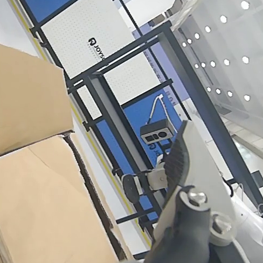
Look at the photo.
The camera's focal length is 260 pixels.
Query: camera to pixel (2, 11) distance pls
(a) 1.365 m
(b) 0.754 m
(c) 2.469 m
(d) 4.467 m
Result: (c)
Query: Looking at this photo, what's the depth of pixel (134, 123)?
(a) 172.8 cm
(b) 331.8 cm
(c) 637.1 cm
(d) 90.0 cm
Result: (b)
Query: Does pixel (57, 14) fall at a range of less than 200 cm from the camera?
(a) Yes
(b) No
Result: (b)
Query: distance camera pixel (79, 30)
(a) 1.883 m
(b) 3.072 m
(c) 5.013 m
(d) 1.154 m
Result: (b)
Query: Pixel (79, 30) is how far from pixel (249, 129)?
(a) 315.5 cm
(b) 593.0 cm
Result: (b)
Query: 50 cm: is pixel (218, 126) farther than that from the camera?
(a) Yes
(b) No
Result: (a)
